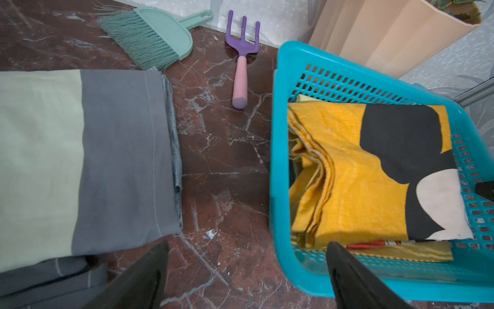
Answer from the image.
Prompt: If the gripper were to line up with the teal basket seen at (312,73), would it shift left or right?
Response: right

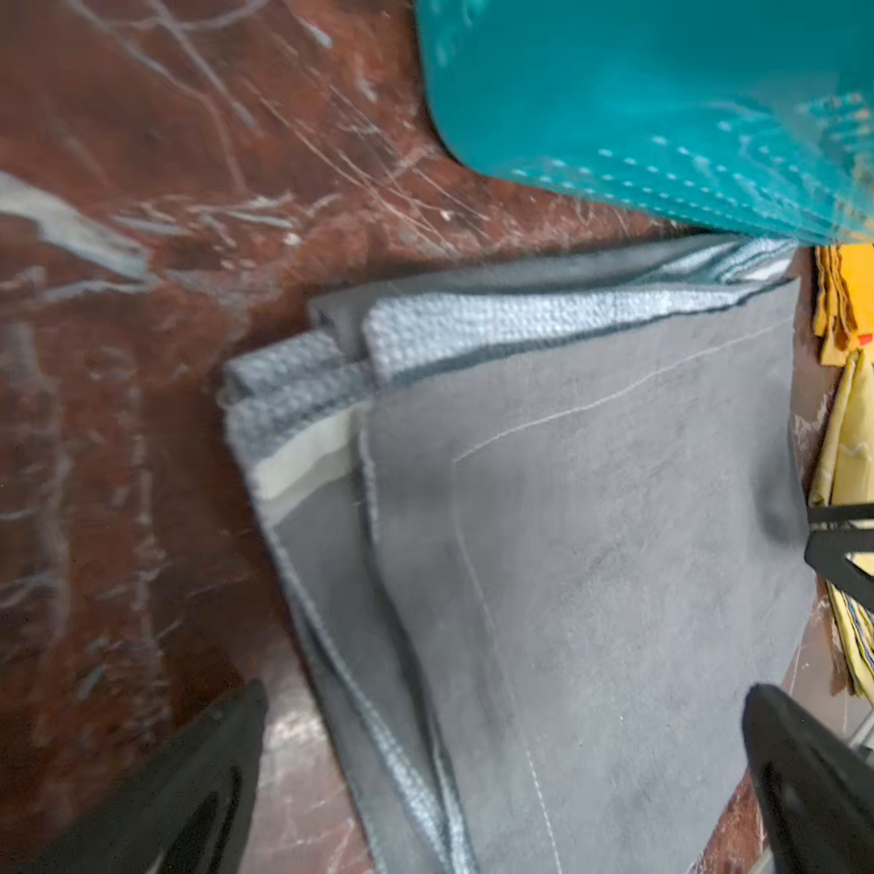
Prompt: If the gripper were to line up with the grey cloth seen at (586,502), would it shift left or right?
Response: right

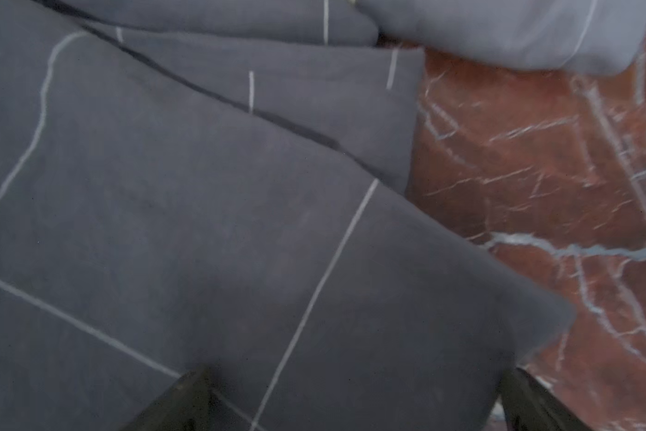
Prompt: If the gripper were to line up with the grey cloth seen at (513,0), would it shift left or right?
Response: right

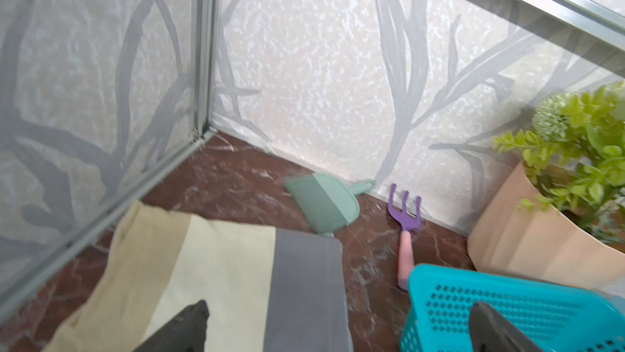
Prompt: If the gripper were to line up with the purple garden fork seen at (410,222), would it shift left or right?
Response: right

